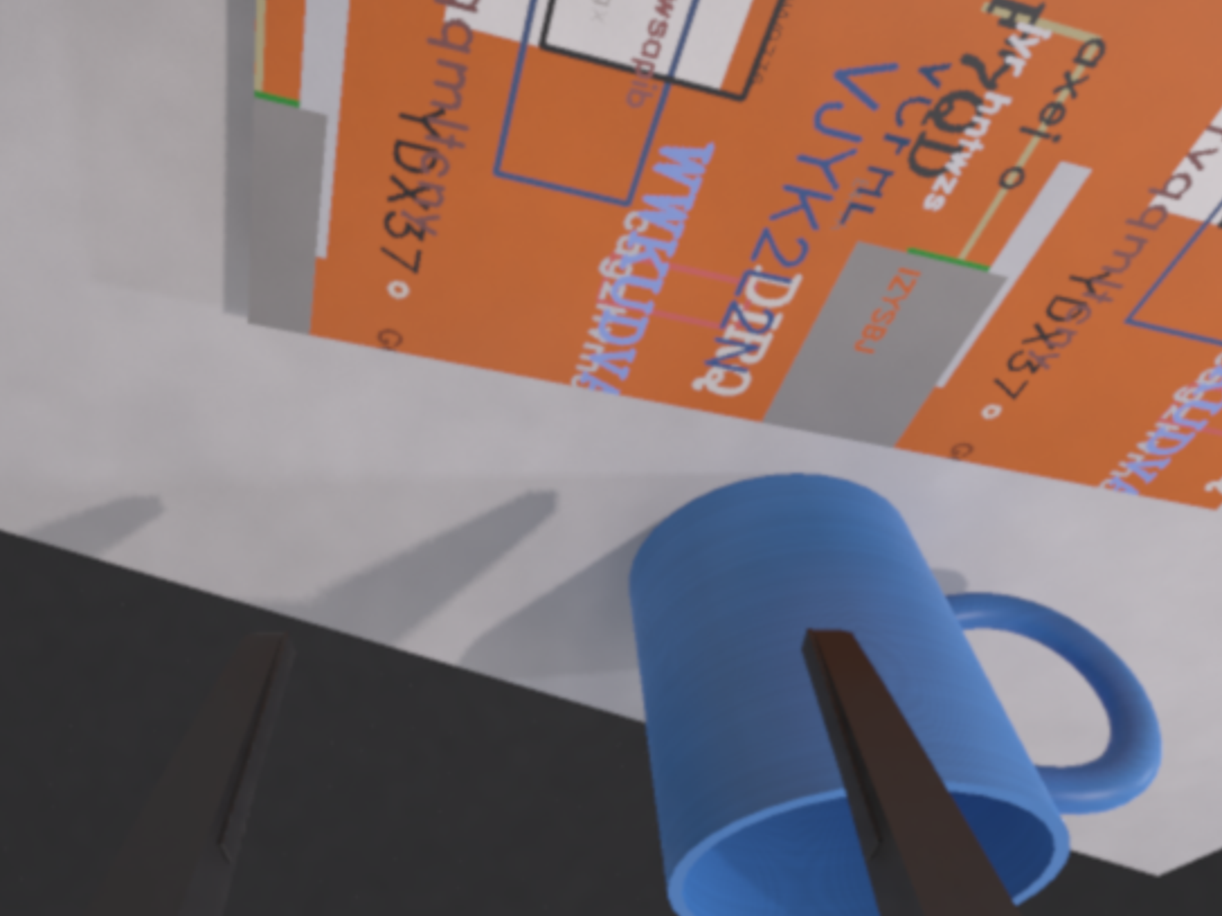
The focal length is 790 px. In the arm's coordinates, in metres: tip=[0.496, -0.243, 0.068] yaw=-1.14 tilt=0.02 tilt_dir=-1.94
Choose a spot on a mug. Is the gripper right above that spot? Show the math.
Mug: at (766, 730)
Where the gripper would land: (541, 385)
Offset right in the picture ≈ 0.044 m
Offset up in the picture ≈ -0.038 m
Picture right, in the arm's axes = (cos(yaw), sin(yaw)) = (cos(-1.14), sin(-1.14)) = (0.418, -0.909)
Picture up, in the arm's axes = (-sin(yaw), cos(yaw)) = (0.909, 0.418)
Move = offset right · picture right + offset up · picture up = 0.044 · (0.418, -0.909) + (-0.038) · (0.909, 0.418) = (-0.016, -0.056) m
Goal = tip + move = (0.496, -0.243) + (-0.016, -0.056) = (0.480, -0.299) m
Distance to move = √((-0.016)² + (-0.056)²) = 0.058 m
Lined up (within 0.02 m)? 0.058 ≥ 0.02, so no
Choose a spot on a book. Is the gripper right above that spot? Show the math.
Book: at (786, 147)
Where the gripper would land: (541, 385)
Offset right in the picture ≈ 0.045 m
Offset up in the picture ≈ 0.063 m
Picture right, in the arm's axes = (cos(yaw), sin(yaw)) = (cos(-1.14), sin(-1.14)) = (0.418, -0.909)
Picture up, in the arm's axes = (-sin(yaw), cos(yaw)) = (0.909, 0.418)
Move = offset right · picture right + offset up · picture up = 0.045 · (0.418, -0.909) + 0.063 · (0.909, 0.418) = (0.076, -0.015) m
Goal = tip + move = (0.496, -0.243) + (0.076, -0.015) = (0.572, -0.258) m
Distance to move = √(0.076² + (-0.015)²) = 0.077 m
Lined up (within 0.02 m)? 0.077 ≥ 0.02, so no
